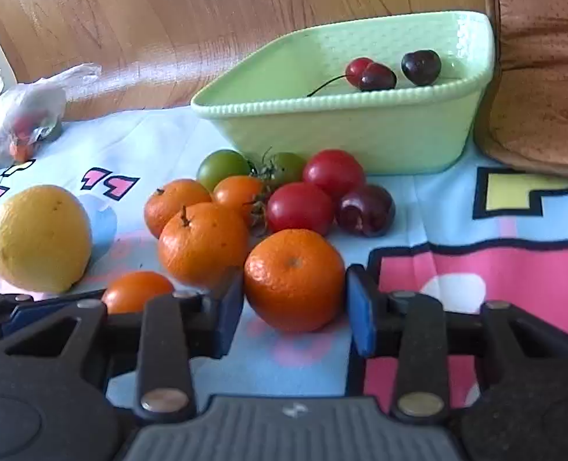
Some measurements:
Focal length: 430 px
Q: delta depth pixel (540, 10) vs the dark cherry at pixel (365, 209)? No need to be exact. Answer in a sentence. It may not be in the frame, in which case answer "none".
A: Pixel (540, 10) is 5 cm farther back.
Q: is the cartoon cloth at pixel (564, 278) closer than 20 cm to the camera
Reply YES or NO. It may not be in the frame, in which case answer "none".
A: YES
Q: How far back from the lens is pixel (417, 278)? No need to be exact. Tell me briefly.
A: About 16 cm.
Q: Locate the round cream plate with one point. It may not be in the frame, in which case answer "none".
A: none
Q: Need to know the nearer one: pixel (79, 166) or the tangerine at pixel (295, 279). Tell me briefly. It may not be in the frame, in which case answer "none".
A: The tangerine at pixel (295, 279), it seems.
